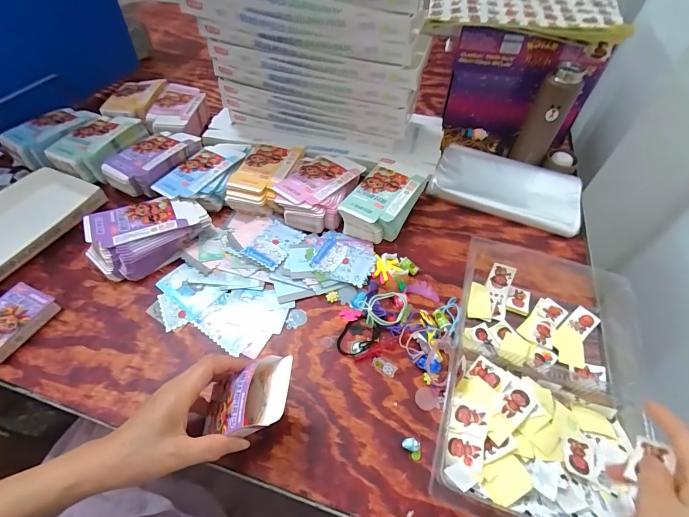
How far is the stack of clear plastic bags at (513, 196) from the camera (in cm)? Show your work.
Opposite edges: (436, 167), (581, 210)
Physical size ≈ 27.3 cm
Size in pixels = √((581 − 436)² + (210 − 167)²) = 151 px
Focal length ≈ 350 px
Distance = focal length × physical size ÷ size in pixels = 350 × 27.3 ÷ 151 = 63.3 cm
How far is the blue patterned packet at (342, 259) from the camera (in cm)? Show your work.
Opposite edges: (313, 248), (374, 268)
Physical size ≈ 9.8 cm
Size in pixels = √((374 − 313)² + (268 − 248)²) = 64 px
Distance = focal length × physical size ÷ size in pixels = 350 × 9.8 ÷ 64 = 53.6 cm
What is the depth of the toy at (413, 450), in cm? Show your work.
Opposite edges: (402, 439), (420, 459)
Physical size ≈ 2.9 cm
Size in pixels = √((420 − 402)² + (459 − 439)²) = 27 px
Distance = focal length × physical size ÷ size in pixels = 350 × 2.9 ÷ 27 = 37.6 cm
